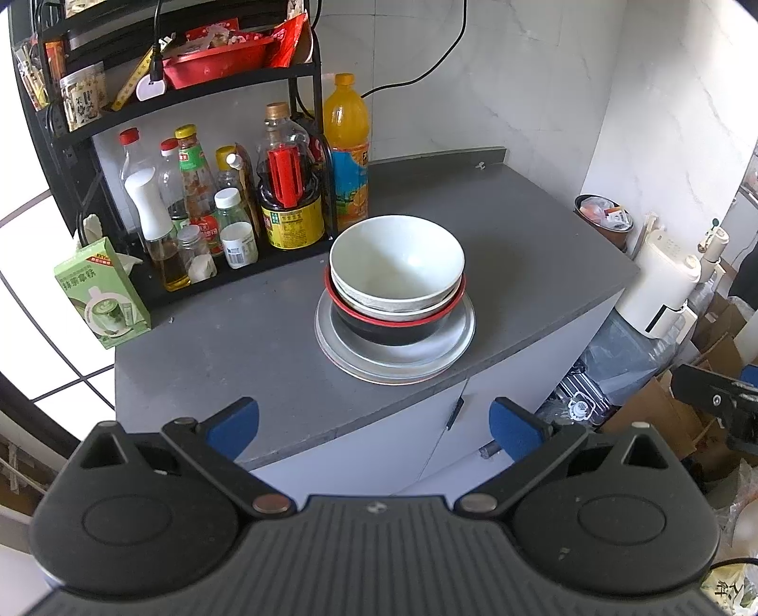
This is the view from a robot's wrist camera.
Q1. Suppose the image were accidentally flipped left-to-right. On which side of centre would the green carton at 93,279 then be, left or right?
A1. right

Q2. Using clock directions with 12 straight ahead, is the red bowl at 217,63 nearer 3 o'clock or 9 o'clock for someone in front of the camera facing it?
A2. 3 o'clock

